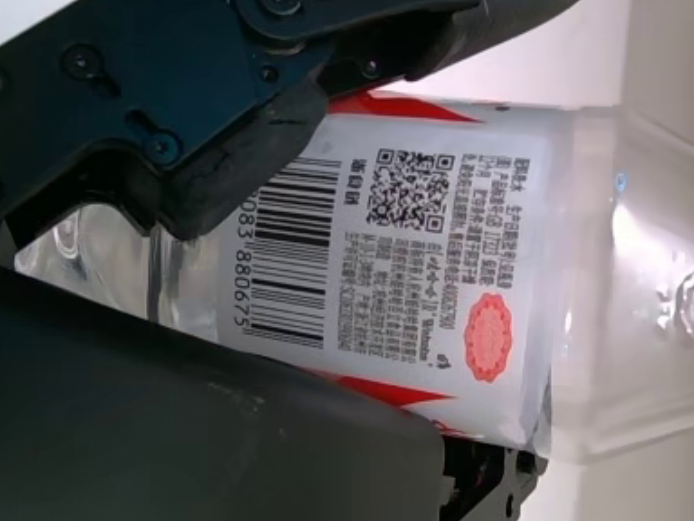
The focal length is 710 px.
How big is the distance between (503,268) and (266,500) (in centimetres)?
4.0

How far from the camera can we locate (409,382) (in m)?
0.096

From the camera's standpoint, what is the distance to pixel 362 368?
98mm

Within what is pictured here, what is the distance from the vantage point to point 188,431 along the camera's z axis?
0.211ft

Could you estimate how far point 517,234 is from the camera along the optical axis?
8.9 centimetres

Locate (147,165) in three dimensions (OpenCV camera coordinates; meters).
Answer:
(-0.021, -0.010, 0.075)

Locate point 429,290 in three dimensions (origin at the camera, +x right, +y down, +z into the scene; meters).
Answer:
(0.011, 0.004, 0.093)

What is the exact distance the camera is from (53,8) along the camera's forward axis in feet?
0.591

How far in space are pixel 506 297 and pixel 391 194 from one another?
20 mm

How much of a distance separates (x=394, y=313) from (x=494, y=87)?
0.390m

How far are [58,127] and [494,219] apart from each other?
5.1 centimetres

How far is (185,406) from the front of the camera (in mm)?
64

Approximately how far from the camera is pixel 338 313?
0.319 feet

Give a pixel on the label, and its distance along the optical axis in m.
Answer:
(400, 261), 0.094 m

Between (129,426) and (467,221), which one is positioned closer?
(129,426)

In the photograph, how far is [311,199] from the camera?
9.7 cm
